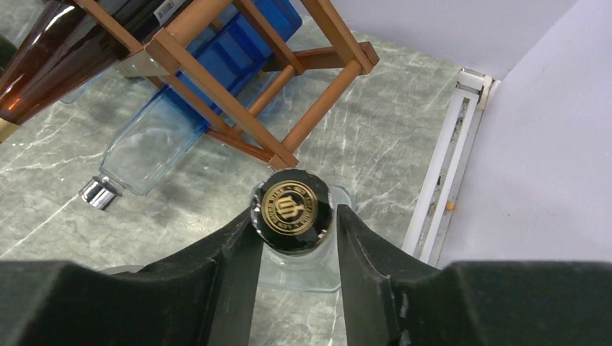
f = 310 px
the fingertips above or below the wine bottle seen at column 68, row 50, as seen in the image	below
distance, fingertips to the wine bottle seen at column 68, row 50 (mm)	275
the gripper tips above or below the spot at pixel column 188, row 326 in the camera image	above
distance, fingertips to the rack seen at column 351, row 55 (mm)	161
